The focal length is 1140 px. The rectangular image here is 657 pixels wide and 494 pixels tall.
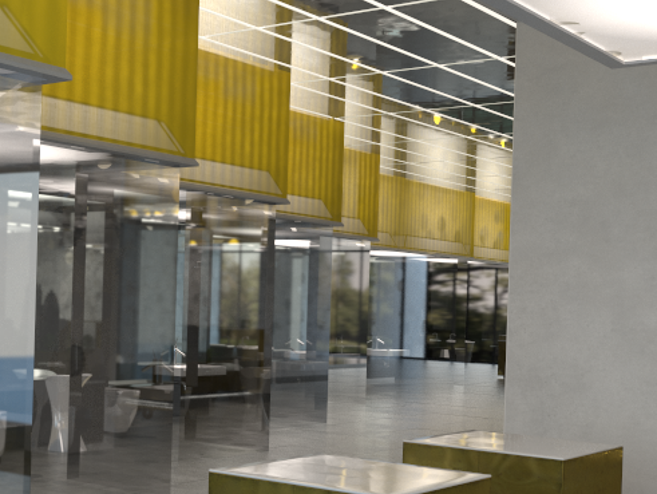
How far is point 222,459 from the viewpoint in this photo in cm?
1687

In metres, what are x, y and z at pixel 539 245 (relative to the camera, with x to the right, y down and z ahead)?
(2.08, 0.00, 13.24)

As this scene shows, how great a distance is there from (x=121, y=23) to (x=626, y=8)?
5.88 metres

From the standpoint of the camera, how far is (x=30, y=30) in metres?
7.84

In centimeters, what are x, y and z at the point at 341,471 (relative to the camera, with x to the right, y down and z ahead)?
(8, 153, 814)

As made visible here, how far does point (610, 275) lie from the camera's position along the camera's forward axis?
12.9 m

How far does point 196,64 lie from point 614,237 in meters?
4.71

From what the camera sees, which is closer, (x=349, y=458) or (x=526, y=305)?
(x=349, y=458)

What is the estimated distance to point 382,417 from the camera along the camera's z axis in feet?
83.4

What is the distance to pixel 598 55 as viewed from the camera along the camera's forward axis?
9211 millimetres

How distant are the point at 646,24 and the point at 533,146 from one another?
16.3ft

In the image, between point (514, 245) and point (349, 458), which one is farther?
point (514, 245)

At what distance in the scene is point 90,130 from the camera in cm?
1181

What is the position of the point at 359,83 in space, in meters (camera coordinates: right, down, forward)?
(0.43, -2.63, 19.68)

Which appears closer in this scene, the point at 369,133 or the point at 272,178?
the point at 272,178

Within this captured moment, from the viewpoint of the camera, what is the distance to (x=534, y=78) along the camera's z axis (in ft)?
43.9

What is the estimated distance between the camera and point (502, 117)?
23.4 metres

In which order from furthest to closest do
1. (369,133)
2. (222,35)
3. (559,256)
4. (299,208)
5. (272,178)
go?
(369,133)
(299,208)
(272,178)
(222,35)
(559,256)

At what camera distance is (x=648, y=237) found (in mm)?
12776

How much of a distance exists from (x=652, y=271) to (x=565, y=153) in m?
1.46

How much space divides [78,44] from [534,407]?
6.08 m

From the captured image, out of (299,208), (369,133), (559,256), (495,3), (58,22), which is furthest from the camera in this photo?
(369,133)

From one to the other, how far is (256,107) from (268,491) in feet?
35.5
